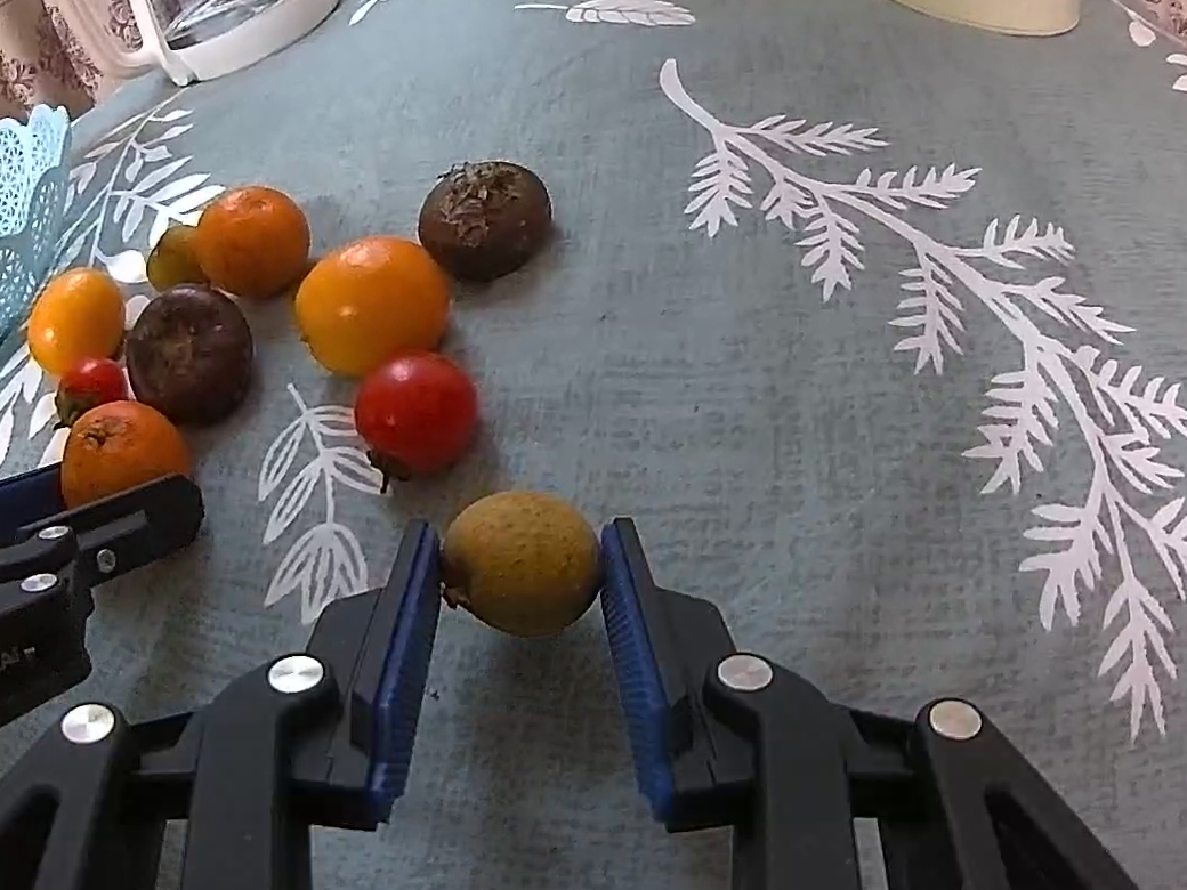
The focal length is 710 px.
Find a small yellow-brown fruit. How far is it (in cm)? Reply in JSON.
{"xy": [519, 559], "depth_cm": 11.2}
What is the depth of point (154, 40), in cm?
41.8
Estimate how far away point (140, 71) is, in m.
0.424
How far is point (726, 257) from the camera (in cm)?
18.8
